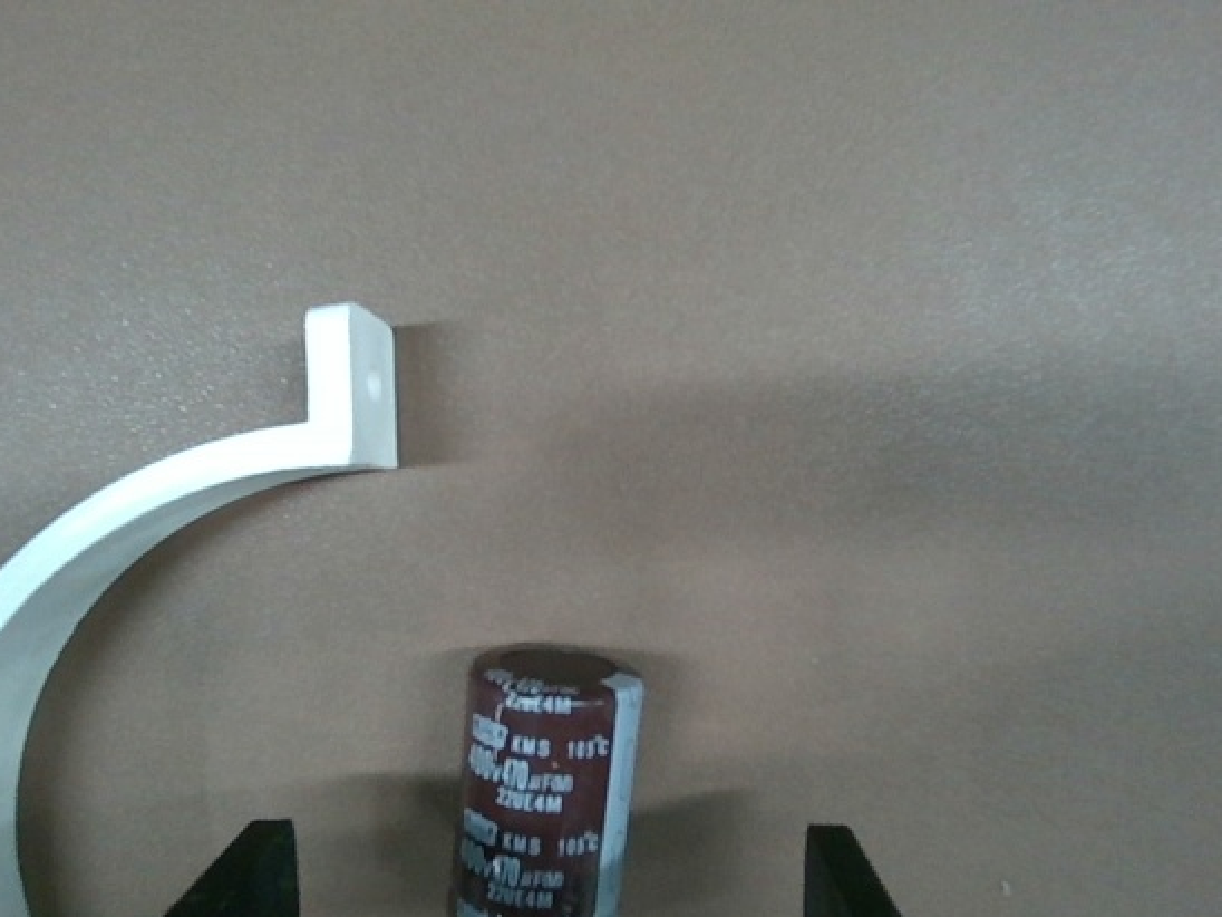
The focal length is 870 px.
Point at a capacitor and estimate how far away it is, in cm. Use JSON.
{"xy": [545, 804], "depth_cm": 13.7}
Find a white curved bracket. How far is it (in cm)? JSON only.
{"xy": [85, 556], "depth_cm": 13.8}
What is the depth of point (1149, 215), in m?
0.151
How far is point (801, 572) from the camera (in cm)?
16.0
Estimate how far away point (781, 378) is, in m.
0.155
